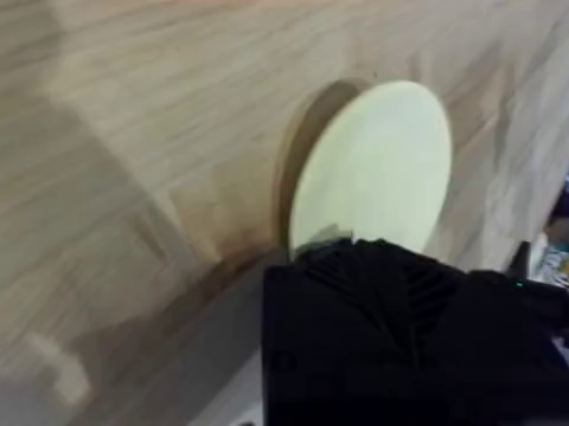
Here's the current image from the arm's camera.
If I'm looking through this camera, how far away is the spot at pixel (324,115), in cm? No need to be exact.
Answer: 19 centimetres
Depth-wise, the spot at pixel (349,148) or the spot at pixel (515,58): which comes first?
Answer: The spot at pixel (349,148)
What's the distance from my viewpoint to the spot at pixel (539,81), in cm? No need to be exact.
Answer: 54 centimetres
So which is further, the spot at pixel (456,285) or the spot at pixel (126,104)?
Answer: The spot at pixel (456,285)
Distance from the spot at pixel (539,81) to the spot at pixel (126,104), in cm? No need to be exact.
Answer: 57 centimetres
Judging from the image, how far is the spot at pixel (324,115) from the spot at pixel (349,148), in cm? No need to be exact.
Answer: 2 centimetres
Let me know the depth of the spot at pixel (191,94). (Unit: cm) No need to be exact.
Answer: 13 centimetres
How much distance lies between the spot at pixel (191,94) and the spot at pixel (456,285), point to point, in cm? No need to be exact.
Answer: 12 centimetres
